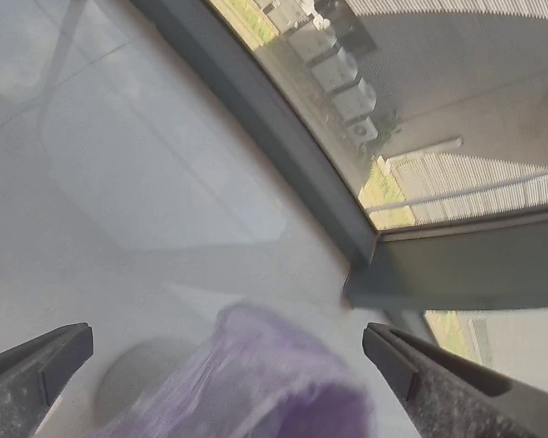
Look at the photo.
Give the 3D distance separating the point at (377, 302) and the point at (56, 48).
It's about 70.6cm.
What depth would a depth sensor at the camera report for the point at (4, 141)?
Maybe 23.0cm.
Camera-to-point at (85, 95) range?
About 30.1cm.
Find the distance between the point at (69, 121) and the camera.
That's 28.6cm.
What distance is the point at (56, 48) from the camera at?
27.2cm, roughly.
